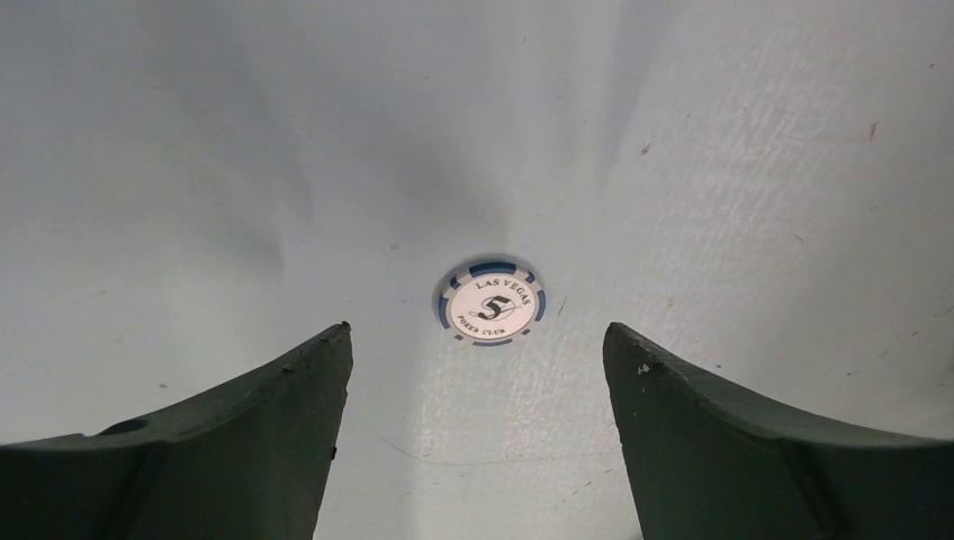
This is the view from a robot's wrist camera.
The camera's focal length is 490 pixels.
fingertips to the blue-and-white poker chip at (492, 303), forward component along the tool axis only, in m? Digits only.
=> 0.026
